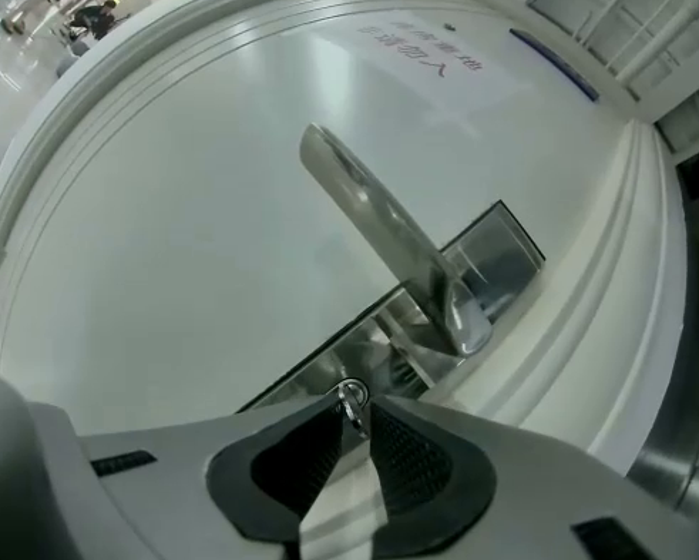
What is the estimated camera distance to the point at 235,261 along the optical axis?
15.2 centimetres

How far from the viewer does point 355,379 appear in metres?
0.125

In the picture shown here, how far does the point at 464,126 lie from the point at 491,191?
8.3cm

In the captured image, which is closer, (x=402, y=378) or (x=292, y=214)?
(x=402, y=378)

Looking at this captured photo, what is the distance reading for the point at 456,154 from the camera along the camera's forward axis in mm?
173

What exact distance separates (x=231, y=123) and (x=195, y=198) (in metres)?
0.093

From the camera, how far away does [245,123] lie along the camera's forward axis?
180 millimetres

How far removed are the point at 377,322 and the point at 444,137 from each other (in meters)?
0.187

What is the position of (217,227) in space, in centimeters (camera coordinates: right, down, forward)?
(-10.7, -4.3, 15.7)

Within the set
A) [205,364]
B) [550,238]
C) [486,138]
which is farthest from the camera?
[486,138]

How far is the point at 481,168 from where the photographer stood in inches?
6.72

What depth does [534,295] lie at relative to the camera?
144mm

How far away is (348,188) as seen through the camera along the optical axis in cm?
9.3

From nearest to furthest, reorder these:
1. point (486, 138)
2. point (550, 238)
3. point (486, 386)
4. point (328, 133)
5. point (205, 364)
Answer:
point (328, 133)
point (486, 386)
point (205, 364)
point (550, 238)
point (486, 138)

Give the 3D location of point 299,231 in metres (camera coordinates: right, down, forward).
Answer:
(-0.037, -0.036, 0.156)

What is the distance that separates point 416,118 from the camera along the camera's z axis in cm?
18.2

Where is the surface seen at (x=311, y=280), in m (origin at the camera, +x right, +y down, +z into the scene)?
(-0.027, 0.000, 0.149)

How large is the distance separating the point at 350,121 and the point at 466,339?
0.677 feet

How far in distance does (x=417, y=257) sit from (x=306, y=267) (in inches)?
3.48

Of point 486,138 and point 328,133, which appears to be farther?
point 486,138

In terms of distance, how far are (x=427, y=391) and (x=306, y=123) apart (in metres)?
0.249

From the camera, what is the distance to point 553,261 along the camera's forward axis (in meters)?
0.152
